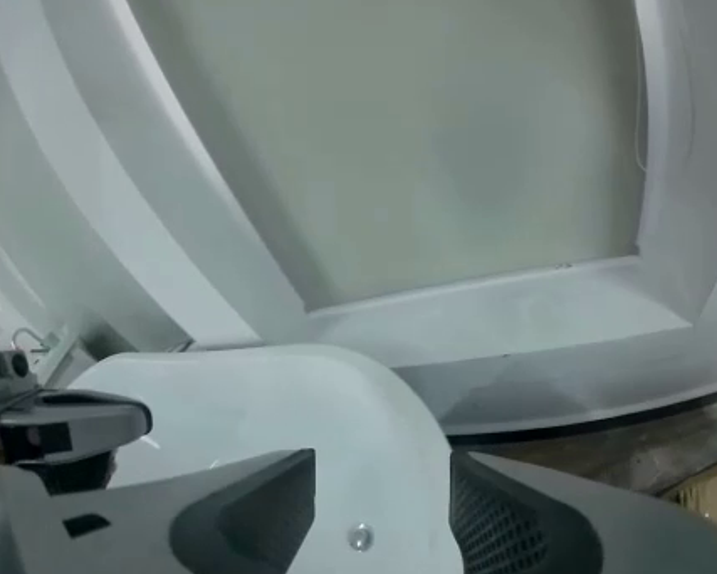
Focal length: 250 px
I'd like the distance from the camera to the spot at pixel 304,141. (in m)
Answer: 0.416 m
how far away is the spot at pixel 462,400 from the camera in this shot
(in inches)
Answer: 18.6 in
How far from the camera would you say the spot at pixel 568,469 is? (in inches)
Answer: 17.6 in
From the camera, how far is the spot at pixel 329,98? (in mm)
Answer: 365 mm
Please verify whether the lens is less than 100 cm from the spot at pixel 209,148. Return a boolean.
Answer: true
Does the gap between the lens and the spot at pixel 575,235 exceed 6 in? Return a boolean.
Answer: true
